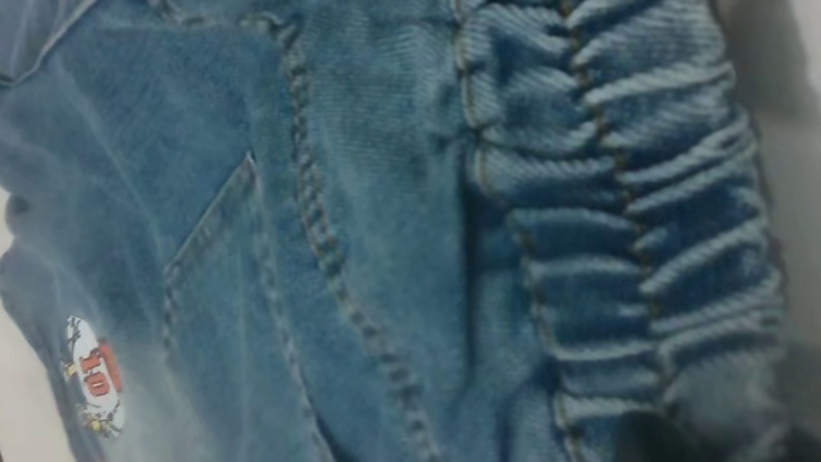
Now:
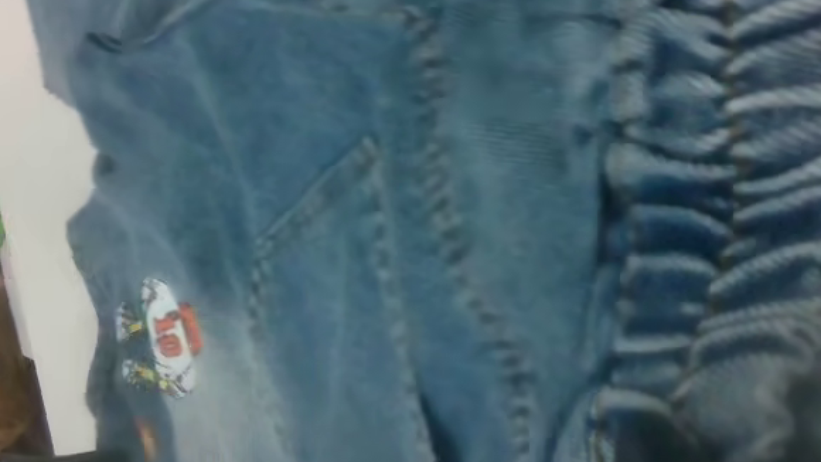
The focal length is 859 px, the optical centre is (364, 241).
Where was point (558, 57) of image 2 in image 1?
[405, 60]
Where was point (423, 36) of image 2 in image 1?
[288, 43]
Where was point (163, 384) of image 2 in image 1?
[96, 425]
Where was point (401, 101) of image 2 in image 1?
[273, 114]
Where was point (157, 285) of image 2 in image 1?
[80, 323]
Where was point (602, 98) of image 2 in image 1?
[452, 103]
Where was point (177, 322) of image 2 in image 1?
[101, 359]
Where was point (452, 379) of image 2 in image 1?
[345, 397]
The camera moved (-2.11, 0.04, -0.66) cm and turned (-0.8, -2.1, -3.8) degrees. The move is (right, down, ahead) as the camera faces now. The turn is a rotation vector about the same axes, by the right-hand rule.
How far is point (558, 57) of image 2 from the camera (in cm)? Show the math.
Same point in image 1: (405, 60)
Lens distortion: small
Corrected for the turn = (405, 60) rotated by (0.8, 2.1, 3.8) degrees = (449, 51)
Shift in x = 449 − 558 = -109 px
Pixels from centre = 449 − 364 = 85 px
Depth = (focal length × move right − pixels from centre × move ahead) / shift = (859 × (-2.11) − 85 × (-0.66)) / (-109) = (-1812.49 − (-56.1)) / (-109) = -1756.39 / (-109) = 16.1 cm
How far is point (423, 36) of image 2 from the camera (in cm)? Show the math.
Same point in image 1: (288, 43)
Lens distortion: small
Corrected for the turn = (288, 43) rotated by (0.8, 2.1, 3.8) degrees = (333, 27)
Shift in x = 333 − 423 = -90 px
Pixels from centre = 333 − 364 = -31 px
Depth = (focal length × move right − pixels from centre × move ahead) / shift = (859 × (-2.11) − (-31) × (-0.66)) / (-90) = (-1812.49 − 20.46) / (-90) = -1832.95 / (-90) = 20.4 cm
